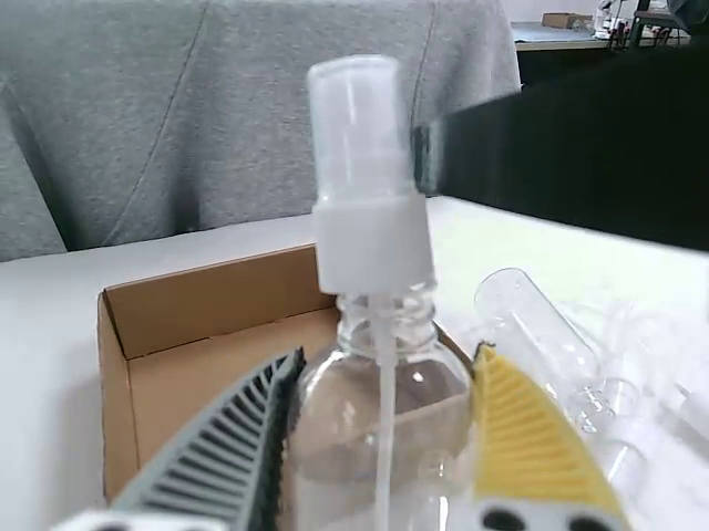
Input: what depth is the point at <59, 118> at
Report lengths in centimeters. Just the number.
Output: 44.5
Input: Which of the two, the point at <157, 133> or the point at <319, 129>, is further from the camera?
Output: point at <157, 133>
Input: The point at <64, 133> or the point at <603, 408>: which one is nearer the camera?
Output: point at <603, 408>
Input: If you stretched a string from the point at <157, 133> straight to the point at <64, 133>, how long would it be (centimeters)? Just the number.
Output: 7.9
